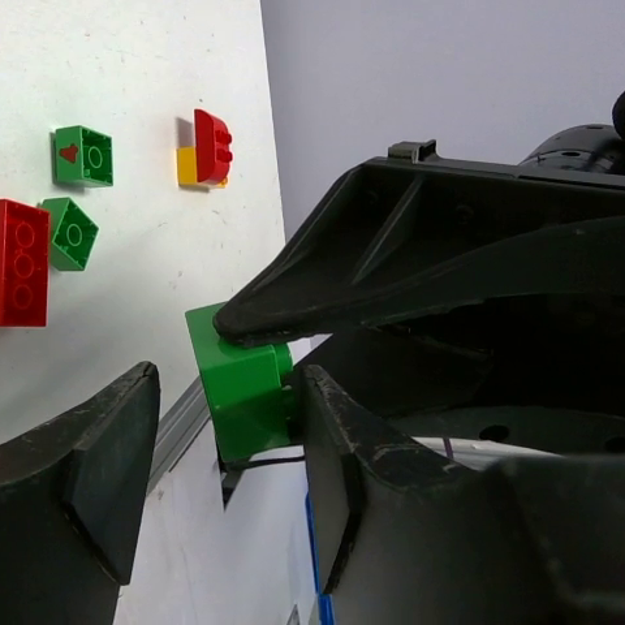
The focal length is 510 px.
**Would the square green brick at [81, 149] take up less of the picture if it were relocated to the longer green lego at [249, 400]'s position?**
no

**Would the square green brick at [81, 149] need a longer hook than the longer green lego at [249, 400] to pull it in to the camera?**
yes

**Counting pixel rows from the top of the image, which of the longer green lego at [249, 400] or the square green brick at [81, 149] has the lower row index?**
the square green brick

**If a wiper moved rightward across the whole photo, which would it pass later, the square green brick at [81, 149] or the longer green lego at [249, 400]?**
the longer green lego

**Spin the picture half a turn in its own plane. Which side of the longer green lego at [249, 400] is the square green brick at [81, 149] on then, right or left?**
right

